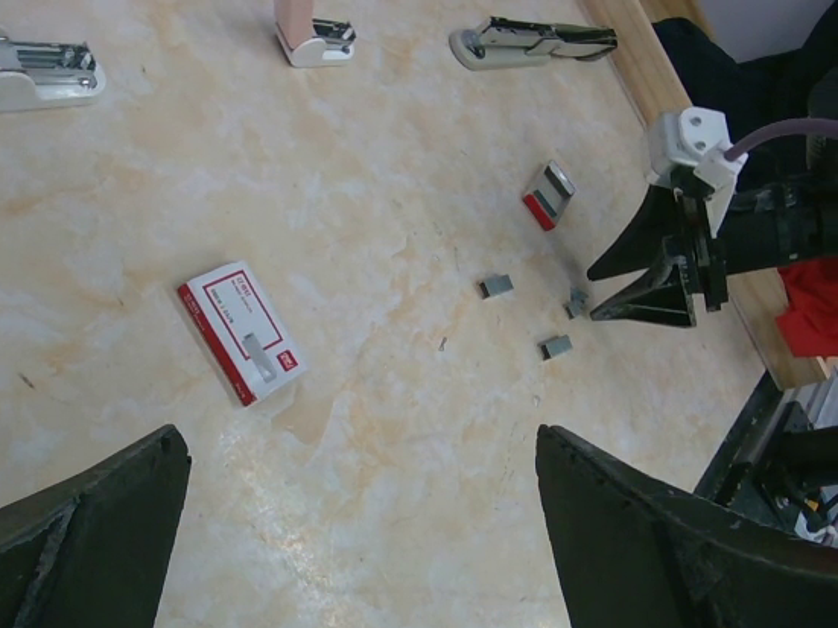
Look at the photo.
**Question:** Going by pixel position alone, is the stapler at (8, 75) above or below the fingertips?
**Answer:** Above

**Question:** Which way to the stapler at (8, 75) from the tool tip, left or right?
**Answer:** Left

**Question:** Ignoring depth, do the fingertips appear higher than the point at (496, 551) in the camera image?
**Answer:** Yes

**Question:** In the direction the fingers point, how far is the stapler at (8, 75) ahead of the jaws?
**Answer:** 181 millimetres

